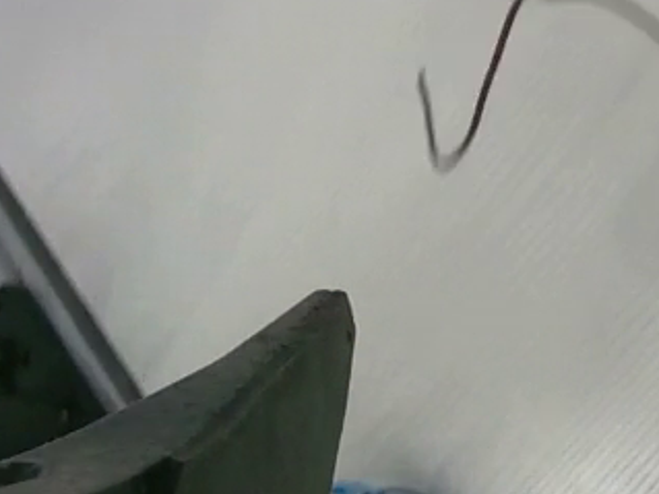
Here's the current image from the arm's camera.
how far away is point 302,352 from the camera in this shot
about 117 mm
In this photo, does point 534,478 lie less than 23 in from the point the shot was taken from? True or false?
true
